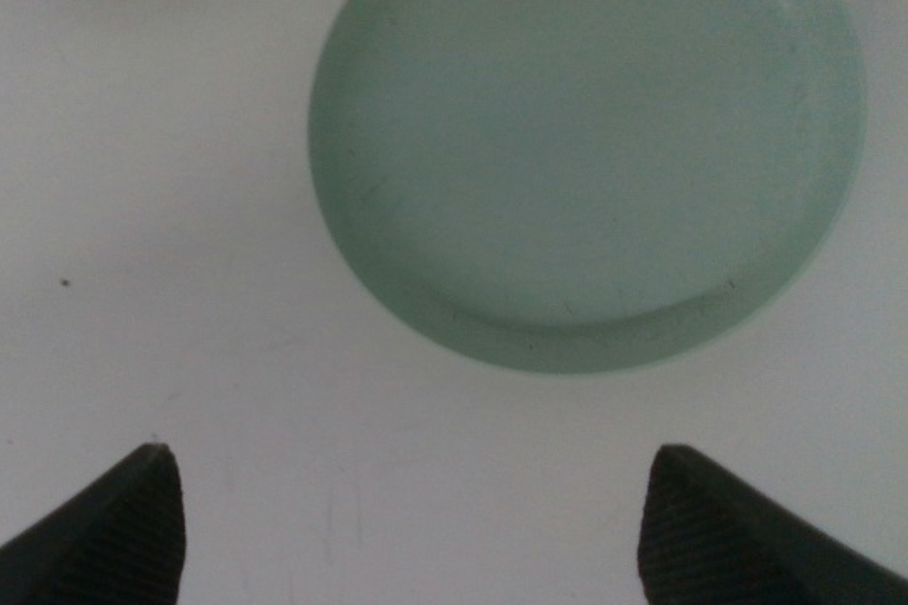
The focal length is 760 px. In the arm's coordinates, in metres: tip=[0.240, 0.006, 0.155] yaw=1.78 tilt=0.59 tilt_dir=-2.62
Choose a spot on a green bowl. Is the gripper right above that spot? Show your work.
Green bowl: at (591, 177)
Going straight down, the gripper lands at: (476, 486)
Gap right in the picture: about 0.044 m
Gap up in the picture: about 0.108 m
Picture right, in the arm's axes = (cos(yaw), sin(yaw)) = (cos(1.78), sin(1.78)) = (-0.208, 0.978)
Picture up, in the arm's axes = (-sin(yaw), cos(yaw)) = (-0.978, -0.208)
Move = gap right * picture right + gap up * picture up = 0.044 * (-0.208, 0.978) + 0.108 * (-0.978, -0.208) = (-0.115, 0.021) m
Target = tip + move = (0.240, 0.006) + (-0.115, 0.021) = (0.125, 0.027) m
Distance to move = sqrt((-0.115)^2 + 0.021^2) = 0.117 m
Lined up (within 0.02 m)? 0.117 >= 0.02, so no
